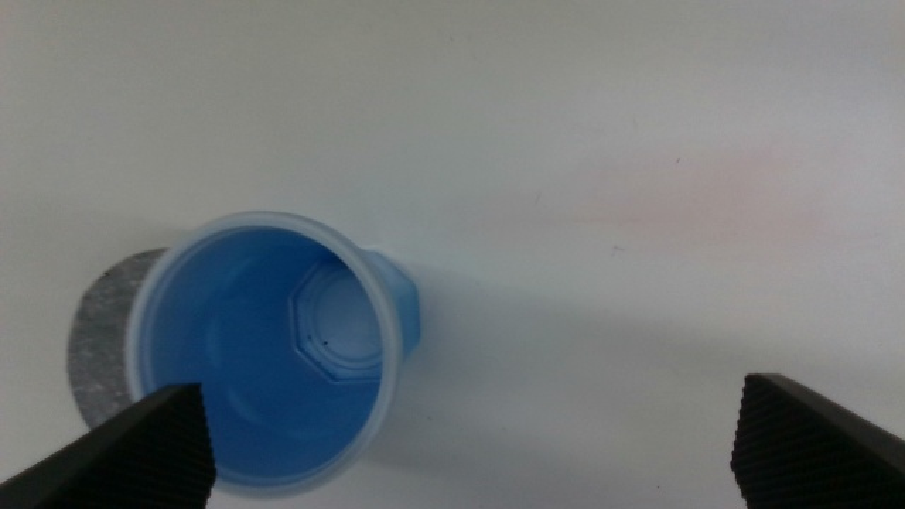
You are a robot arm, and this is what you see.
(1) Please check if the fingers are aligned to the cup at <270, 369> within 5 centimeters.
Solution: no
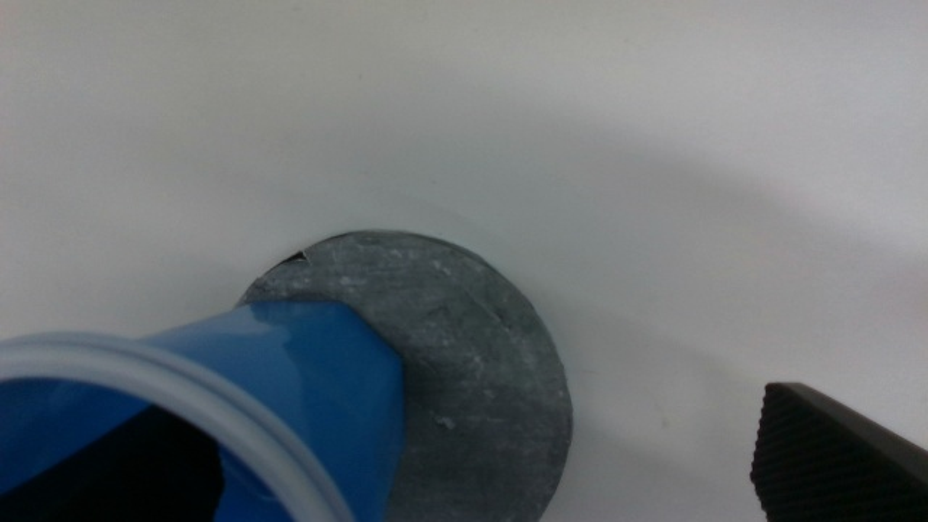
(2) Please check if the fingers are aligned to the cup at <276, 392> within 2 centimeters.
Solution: no
